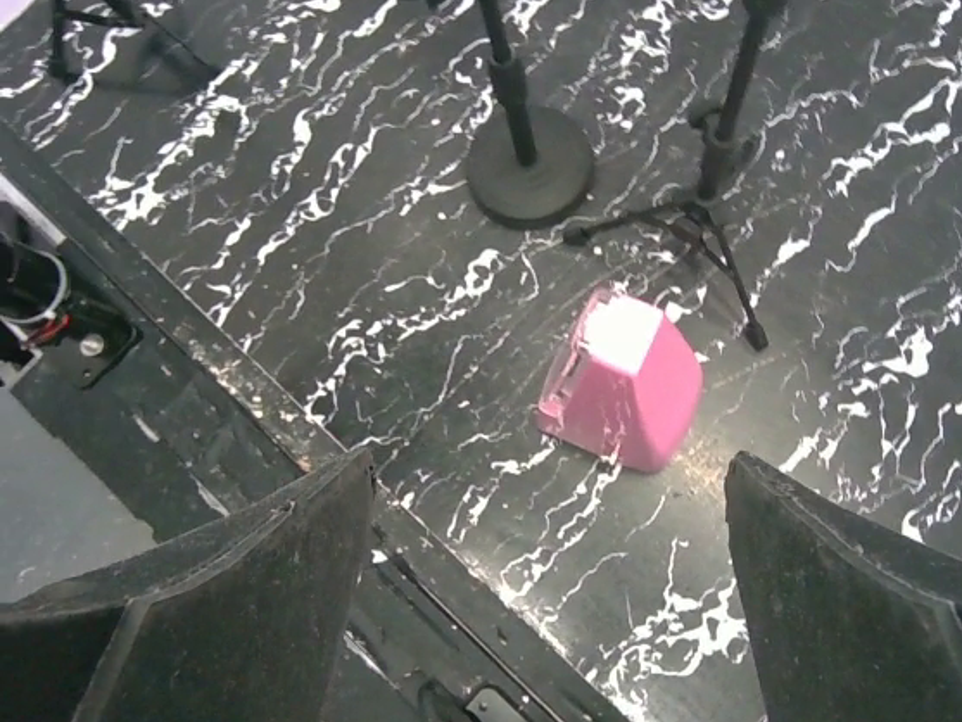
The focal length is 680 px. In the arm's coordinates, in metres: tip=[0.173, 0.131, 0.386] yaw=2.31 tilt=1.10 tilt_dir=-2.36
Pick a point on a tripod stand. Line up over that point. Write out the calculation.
Tripod stand: at (762, 7)
Going straight down, the gripper lands at: (594, 516)
Error right in the picture ≈ 0.082 m
Error up in the picture ≈ 0.204 m
Picture right, in the arm's axes = (cos(yaw), sin(yaw)) = (cos(2.31), sin(2.31)) = (-0.674, 0.739)
Picture up, in the arm's axes = (-sin(yaw), cos(yaw)) = (-0.739, -0.674)
Move = error right × picture right + error up × picture up = 0.082 × (-0.674, 0.739) + 0.204 × (-0.739, -0.674) = (-0.206, -0.077) m
New position = tip + move = (0.173, 0.131) + (-0.206, -0.077) = (-0.033, 0.054) m
Length of the move = √((-0.206)² + (-0.077)²) = 0.220 m
Already lined up (within 0.02 m)? 0.220 ≥ 0.02, so no
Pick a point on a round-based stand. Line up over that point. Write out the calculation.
Round-based stand: at (536, 196)
Going straight down, the gripper lands at: (594, 516)
Error right in the picture ≈ -0.045 m
Error up in the picture ≈ 0.259 m
Picture right, in the arm's axes = (cos(yaw), sin(yaw)) = (cos(2.31), sin(2.31)) = (-0.674, 0.739)
Picture up, in the arm's axes = (-sin(yaw), cos(yaw)) = (-0.739, -0.674)
Move = error right × picture right + error up × picture up = -0.045 × (-0.674, 0.739) + 0.259 × (-0.739, -0.674) = (-0.161, -0.208) m
New position = tip + move = (0.173, 0.131) + (-0.161, -0.208) = (0.012, -0.077) m
Length of the move = √((-0.161)² + (-0.208)²) = 0.263 m
Already lined up (within 0.02 m)? 0.263 ≥ 0.02, so no
